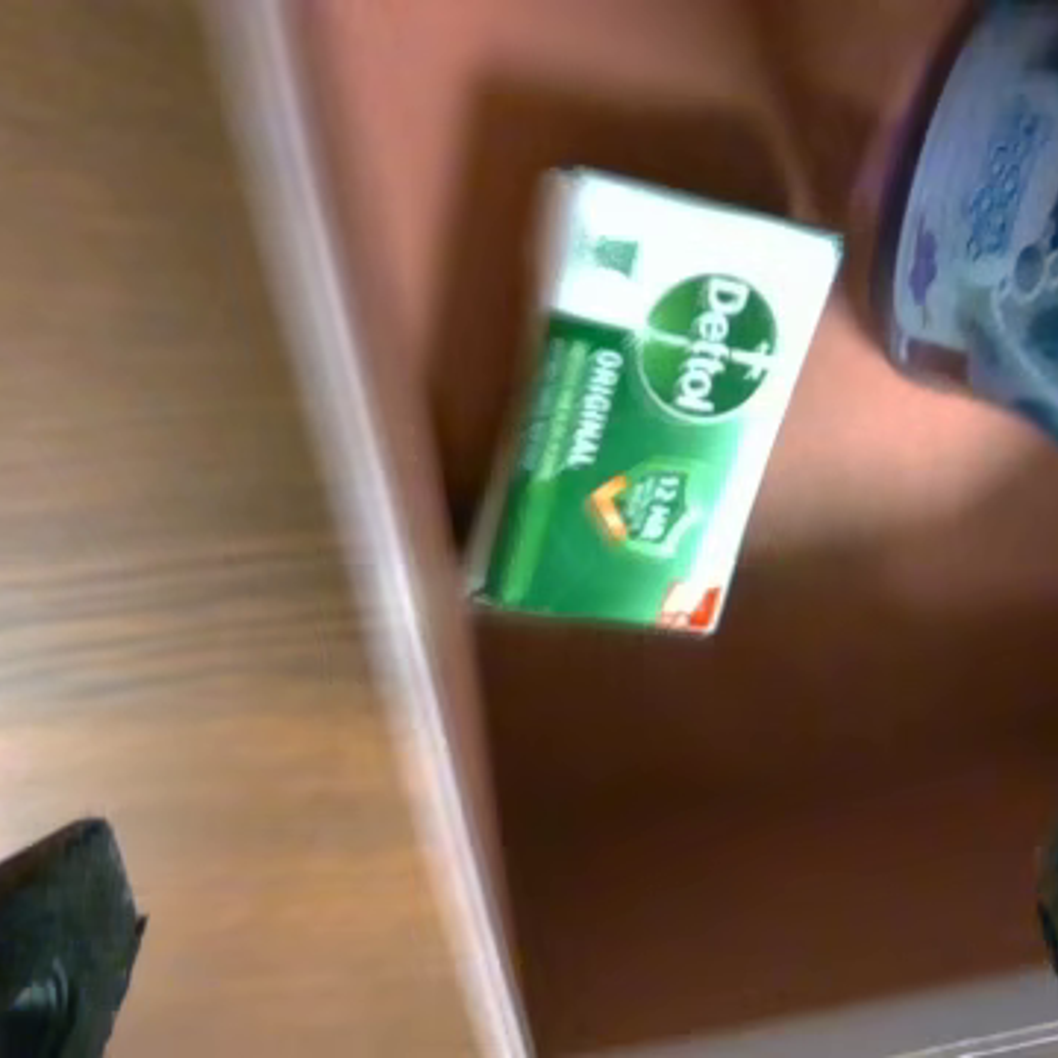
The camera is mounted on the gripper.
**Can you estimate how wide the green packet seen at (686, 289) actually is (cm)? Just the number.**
4.9

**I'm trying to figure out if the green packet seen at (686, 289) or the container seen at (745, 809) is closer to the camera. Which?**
green packet

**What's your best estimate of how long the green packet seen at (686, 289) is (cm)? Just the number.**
8.5

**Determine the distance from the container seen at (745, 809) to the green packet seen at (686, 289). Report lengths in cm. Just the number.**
13.4

